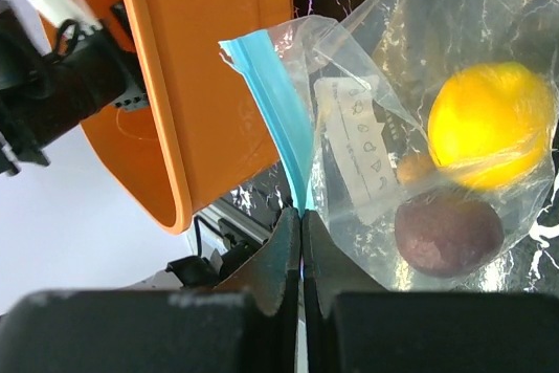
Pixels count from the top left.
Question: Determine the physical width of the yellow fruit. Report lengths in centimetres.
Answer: 6.7 cm

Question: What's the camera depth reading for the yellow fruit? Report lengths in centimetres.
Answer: 21.5 cm

